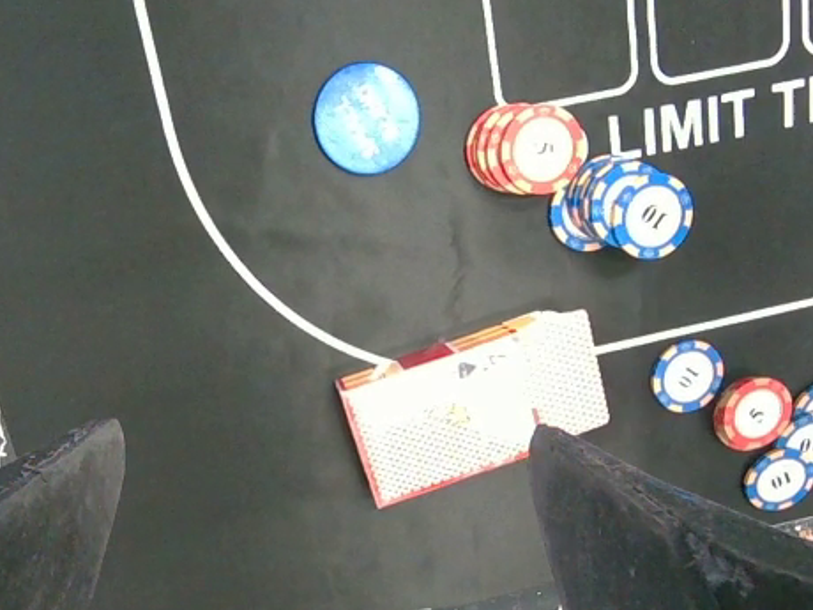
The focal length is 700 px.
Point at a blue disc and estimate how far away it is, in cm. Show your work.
Pixel: (368, 112)
Edges: (366, 62), (366, 174)
Size in the image = 174 - 62 = 112 px
True size ≈ 4.9 cm
Depth = focal length × true size / size in the image = 700 × 4.9 / 112 = 30.6 cm
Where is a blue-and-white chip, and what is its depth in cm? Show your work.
Pixel: (686, 381)
Edges: (661, 403), (714, 349)
Size in the image = √((714 - 661)² + (403 - 349)²) = 76 px
True size ≈ 4.0 cm
Depth = focal length × true size / size in the image = 700 × 4.0 / 76 = 36.8 cm
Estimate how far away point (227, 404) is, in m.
0.34
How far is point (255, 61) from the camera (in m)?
0.31
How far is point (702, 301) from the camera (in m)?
0.36
